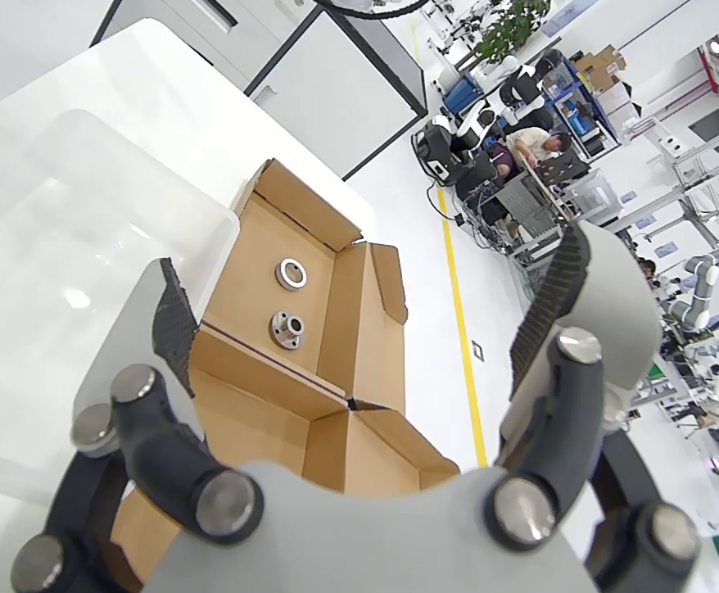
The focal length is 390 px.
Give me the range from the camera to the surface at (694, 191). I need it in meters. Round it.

4.1 meters

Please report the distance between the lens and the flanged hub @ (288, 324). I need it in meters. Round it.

0.6 meters

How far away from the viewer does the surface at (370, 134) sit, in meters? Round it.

1.1 meters

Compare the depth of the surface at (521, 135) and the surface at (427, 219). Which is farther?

the surface at (521, 135)

